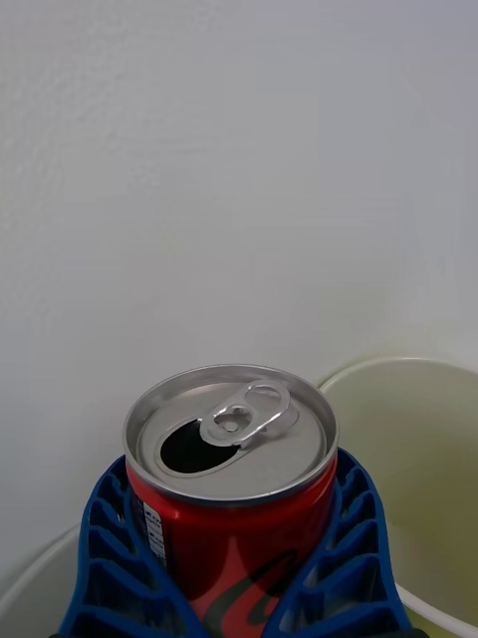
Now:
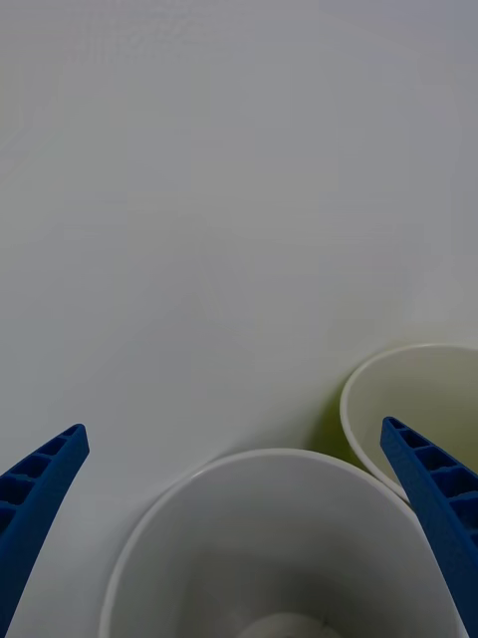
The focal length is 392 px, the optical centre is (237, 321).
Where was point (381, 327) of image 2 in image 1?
[362, 333]
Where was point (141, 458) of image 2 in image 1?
[17, 503]
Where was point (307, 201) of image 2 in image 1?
[282, 160]
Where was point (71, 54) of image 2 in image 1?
out of view
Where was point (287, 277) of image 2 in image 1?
[245, 265]
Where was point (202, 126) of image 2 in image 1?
[116, 4]
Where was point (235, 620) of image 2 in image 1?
out of view
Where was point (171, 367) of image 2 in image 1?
[63, 383]
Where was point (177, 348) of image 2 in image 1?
[73, 357]
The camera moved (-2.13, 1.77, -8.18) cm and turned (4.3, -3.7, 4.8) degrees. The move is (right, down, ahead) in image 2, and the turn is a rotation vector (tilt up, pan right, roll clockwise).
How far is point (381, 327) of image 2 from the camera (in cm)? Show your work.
Same point in image 1: (362, 333)
Lens distortion: small
Without the rotation = (362, 333) rotated by (-4.3, 3.7, -4.8) degrees = (393, 351)
Parallax in y = 351 - 327 = 24 px
Pixels from centre = 351 - 321 = 30 px
Depth = (focal length * move down - pixels from centre * move ahead) / parallax = (392 * 1.77 - 30 * (-8.18)) / 24 = (693.84 - (-245.4)) / 24 = 939.24 / 24 = 39.1 cm
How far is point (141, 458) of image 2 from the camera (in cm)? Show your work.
Same point in image 1: (17, 503)
Lens distortion: small
Without the rotation = (17, 503) rotated by (-4.3, 3.7, -4.8) degrees = (58, 551)
Parallax in y = 551 - 458 = 93 px
Pixels from centre = 551 - 321 = 230 px
Depth = (focal length * move down - pixels from centre * move ahead) / parallax = (392 * 1.77 - 230 * (-8.18)) / 93 = (693.84 - (-1881.4)) / 93 = 2575.24 / 93 = 27.7 cm
